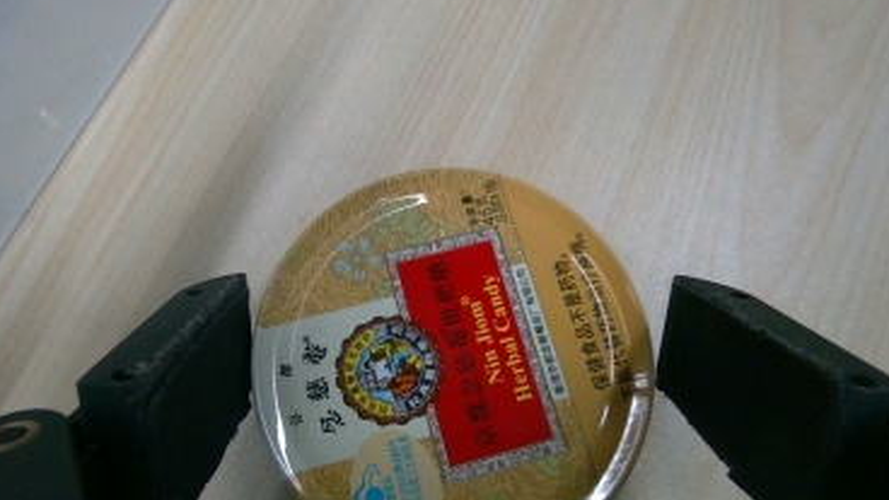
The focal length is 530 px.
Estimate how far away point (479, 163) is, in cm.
12.8
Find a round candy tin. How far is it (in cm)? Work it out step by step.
Location: (455, 349)
Endpoints: (254, 363), (651, 363)
Apparent size = 651 − 254 = 397 px
Real size ≈ 6.9 cm
Depth = focal length × real size / apparent size = 530 × 6.9 / 397 = 9.2 cm
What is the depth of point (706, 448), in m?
0.113
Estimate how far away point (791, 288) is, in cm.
12.2
